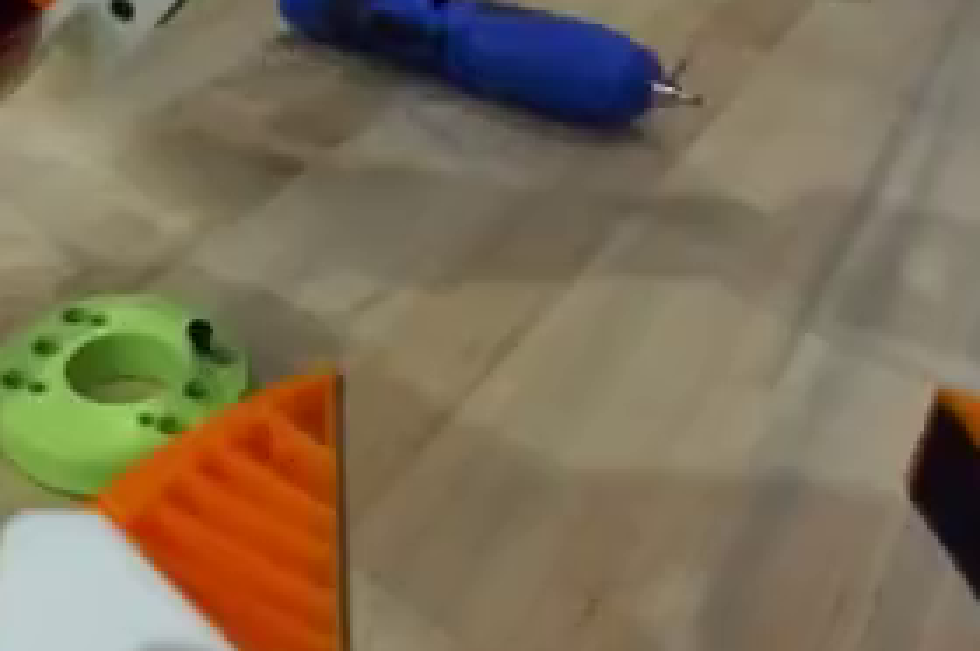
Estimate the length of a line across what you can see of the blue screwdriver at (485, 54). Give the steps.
True span ≈ 4.2 cm
Opposite edges: (476, 91), (497, 6)
Span in pixels = √((497 − 476)² + (91 − 6)²) = 88 px
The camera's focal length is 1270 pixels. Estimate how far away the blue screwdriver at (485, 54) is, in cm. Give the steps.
Depth = focal length × true span ÷ span in pixels = 1270 × 4.2 ÷ 88 = 60.6 cm
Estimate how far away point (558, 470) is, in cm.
43.2
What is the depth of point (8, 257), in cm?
51.6
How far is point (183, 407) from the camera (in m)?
0.41
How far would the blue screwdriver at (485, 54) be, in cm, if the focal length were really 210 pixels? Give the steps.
Depth = focal length × true span ÷ span in pixels = 210 × 4.2 ÷ 88 = 10.0 cm
